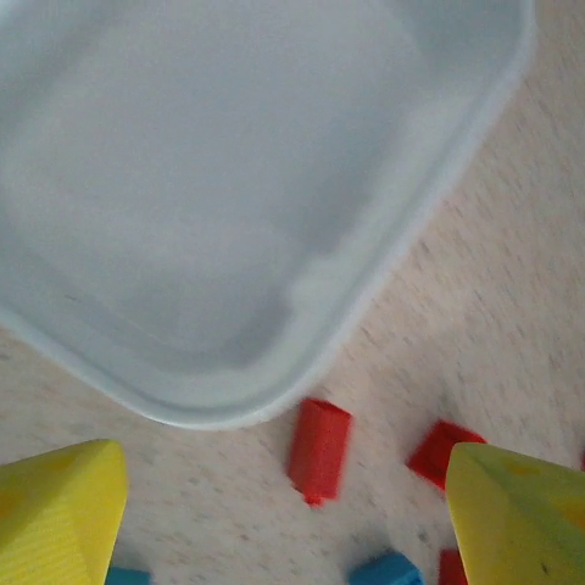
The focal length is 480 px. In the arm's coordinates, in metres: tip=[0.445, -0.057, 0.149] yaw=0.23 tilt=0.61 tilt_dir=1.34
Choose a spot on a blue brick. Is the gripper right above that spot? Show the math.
Blue brick: at (399, 567)
Going straight down, the gripper lands at: (224, 405)
Gap right in the image ~ 0.095 m
Gap up in the image ~ -0.090 m
Image right, in the arm's axes = (cos(yaw), sin(yaw)) = (cos(0.23), sin(0.23)) = (0.974, 0.228)
Image up, in the arm's axes = (-sin(yaw), cos(yaw)) = (-0.228, 0.974)
Move = gap right * image right + gap up * image up = 0.095 * (0.974, 0.228) + (-0.090) * (-0.228, 0.974) = (0.113, -0.066) m
New position = tip + move = (0.445, -0.057) + (0.113, -0.066) = (0.558, -0.123) m
Distance to move = sqrt(0.113**2 + (-0.066)**2) = 0.131 m
Lined up (within 0.02 m)? 0.131 >= 0.02, so no
